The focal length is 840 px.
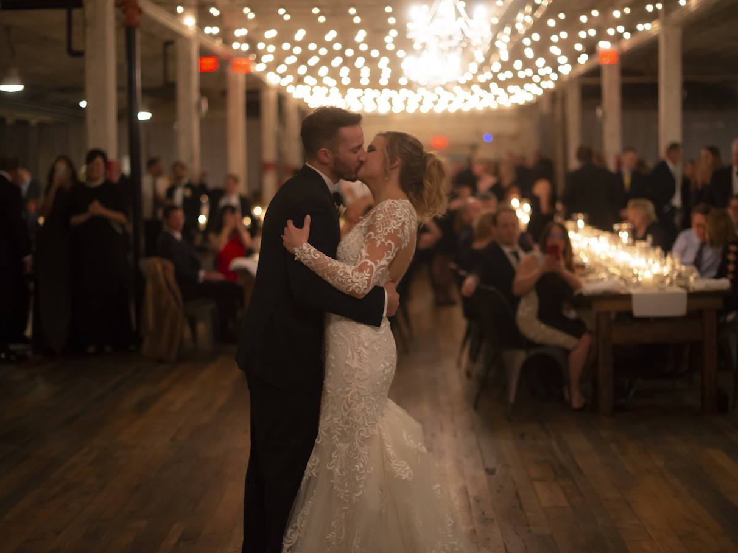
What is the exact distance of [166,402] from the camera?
17.3 feet

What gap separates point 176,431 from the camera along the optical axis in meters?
4.62

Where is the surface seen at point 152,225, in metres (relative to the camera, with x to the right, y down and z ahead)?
(-2.33, -0.55, 9.13)

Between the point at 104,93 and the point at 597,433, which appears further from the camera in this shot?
the point at 104,93

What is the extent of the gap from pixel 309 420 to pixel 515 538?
42.6 inches

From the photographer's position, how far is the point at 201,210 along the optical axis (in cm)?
1095

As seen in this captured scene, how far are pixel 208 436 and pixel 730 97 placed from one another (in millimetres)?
17677

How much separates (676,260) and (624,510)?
2.13 meters

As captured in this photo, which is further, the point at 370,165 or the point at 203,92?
the point at 203,92

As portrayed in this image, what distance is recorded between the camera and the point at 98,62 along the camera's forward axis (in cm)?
764

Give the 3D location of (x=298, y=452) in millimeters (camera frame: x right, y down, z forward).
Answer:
(-210, 526, 2524)

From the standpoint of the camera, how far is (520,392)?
5.46 m

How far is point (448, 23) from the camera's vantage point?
22.8 feet

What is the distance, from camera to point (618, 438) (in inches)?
170

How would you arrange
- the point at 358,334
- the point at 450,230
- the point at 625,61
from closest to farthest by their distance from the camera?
the point at 358,334
the point at 450,230
the point at 625,61

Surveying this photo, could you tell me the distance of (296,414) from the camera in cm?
252

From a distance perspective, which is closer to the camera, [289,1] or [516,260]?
[516,260]

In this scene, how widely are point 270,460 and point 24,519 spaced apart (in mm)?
1462

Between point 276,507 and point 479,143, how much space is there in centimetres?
2235

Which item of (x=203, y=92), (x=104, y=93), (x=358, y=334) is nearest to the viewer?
(x=358, y=334)

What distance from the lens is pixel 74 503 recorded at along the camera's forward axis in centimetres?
357

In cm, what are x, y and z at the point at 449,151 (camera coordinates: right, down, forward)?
(232, -364, 2432)

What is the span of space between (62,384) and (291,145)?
1541 centimetres
